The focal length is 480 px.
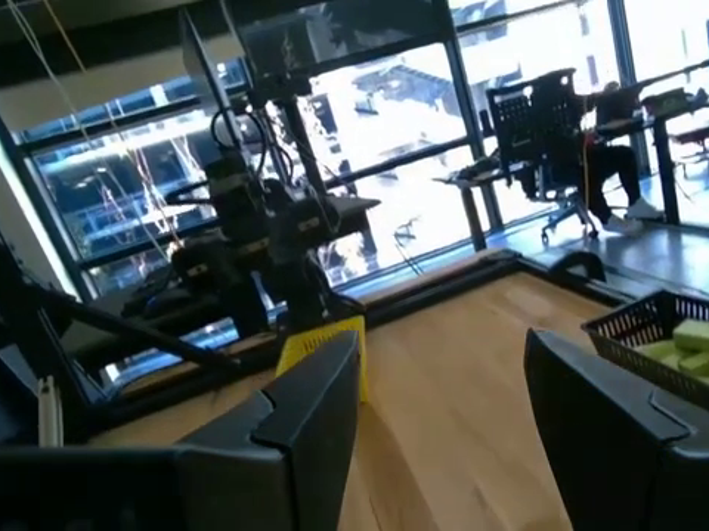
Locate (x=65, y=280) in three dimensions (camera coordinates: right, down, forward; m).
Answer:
(-1.980, 0.106, 3.528)

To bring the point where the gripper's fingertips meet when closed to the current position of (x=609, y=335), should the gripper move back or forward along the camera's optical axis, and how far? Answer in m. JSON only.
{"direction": "forward", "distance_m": 0.360}

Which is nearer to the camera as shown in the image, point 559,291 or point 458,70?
point 559,291

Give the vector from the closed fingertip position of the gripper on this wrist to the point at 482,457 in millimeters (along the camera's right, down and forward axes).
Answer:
(92, 153, 309)

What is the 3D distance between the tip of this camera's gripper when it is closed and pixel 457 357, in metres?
0.52

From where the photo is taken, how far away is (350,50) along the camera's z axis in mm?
3397

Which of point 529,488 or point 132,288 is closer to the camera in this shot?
point 529,488

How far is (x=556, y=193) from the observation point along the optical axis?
294.8cm

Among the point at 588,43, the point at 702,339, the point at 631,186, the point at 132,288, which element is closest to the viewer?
the point at 702,339

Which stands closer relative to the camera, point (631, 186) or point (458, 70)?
point (631, 186)

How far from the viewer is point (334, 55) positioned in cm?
338.8

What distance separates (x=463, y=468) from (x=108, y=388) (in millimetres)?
724

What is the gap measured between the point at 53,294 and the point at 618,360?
0.71 m

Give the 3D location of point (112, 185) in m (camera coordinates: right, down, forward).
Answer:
(-1.661, -0.559, 3.513)

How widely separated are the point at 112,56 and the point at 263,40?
3.009 ft

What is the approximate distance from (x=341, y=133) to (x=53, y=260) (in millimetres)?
2147

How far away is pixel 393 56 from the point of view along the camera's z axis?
3.46 metres

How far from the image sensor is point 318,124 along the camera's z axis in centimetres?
352.4

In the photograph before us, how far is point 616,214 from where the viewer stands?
3464mm

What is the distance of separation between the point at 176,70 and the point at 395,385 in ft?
10.29

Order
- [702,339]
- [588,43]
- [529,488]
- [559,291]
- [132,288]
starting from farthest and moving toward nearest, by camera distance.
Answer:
[588,43]
[132,288]
[559,291]
[702,339]
[529,488]

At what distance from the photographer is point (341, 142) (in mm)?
3565

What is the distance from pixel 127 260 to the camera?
3.62m

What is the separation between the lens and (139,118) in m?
3.42

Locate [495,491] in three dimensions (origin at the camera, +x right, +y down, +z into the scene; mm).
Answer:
(114, 182, 375)

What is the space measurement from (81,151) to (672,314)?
374.8 cm

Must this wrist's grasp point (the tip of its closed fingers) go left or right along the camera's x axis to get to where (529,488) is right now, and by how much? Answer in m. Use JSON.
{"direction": "right", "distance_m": 0.116}
